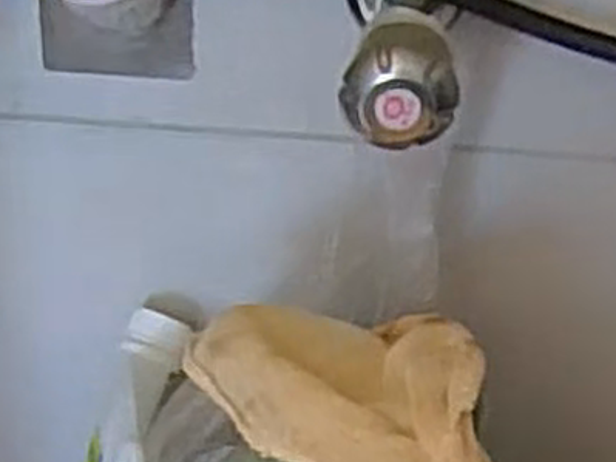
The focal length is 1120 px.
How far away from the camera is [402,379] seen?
0.378 metres

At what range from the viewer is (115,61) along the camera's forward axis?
17.88 inches

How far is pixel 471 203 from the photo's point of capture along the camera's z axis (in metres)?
0.485

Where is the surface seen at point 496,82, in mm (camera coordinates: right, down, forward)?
(74, -58, 461)

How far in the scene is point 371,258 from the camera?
449 millimetres

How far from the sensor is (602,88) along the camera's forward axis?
47.3 cm

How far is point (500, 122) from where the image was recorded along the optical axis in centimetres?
47.2

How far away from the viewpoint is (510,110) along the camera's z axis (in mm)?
470

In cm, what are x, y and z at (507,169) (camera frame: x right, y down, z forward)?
(8.2, -2.5, 48.3)

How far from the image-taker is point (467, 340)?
14.96 inches

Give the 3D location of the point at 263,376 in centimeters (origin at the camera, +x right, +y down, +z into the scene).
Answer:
(-1.6, 5.1, 39.0)

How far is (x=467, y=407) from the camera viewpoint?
35.9cm
